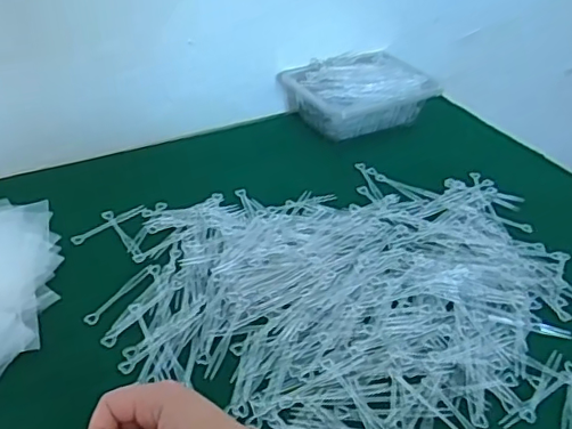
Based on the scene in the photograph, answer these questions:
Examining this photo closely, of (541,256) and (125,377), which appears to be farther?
(541,256)

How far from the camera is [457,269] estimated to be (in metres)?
0.61

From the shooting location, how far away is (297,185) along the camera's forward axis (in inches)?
28.09

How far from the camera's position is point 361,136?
804 mm

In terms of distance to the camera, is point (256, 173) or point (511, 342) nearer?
point (511, 342)

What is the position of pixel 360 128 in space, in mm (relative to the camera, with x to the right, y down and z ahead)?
(89, -103, 778)

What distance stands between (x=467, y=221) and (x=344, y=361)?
23.5cm

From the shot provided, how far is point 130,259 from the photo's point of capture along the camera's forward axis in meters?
0.60

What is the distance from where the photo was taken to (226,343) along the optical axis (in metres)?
0.52

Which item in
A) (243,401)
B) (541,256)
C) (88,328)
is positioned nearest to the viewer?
(243,401)

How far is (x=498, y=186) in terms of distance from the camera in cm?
73.3

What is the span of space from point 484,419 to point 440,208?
0.26 meters

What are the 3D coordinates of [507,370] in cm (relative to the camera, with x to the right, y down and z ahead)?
(17.7, 12.5, 51.9)

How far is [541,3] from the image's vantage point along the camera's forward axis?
1.13 m

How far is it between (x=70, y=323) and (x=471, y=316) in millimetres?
343

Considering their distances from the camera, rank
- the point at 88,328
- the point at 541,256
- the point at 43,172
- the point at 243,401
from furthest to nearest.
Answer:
the point at 43,172, the point at 541,256, the point at 88,328, the point at 243,401

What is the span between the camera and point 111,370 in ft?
1.62

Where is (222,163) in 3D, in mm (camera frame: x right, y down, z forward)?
(-74, -59, 743)

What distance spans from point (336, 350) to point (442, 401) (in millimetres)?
89

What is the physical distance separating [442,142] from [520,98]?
1.888 ft

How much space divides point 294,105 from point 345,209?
21.4cm

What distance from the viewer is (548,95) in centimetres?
126.6

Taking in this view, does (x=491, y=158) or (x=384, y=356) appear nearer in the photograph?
(x=384, y=356)
